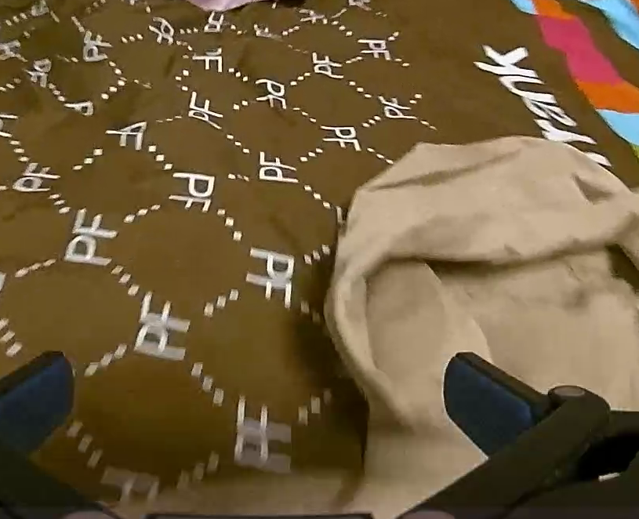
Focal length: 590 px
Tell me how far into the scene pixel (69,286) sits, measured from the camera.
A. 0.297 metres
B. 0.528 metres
A

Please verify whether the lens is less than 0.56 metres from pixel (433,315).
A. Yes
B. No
A

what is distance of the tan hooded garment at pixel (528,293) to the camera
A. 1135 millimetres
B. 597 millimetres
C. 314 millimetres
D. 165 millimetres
C

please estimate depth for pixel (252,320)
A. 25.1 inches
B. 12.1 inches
B

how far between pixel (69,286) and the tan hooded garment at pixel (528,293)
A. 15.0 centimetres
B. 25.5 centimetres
B

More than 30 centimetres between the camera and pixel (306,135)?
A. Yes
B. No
A

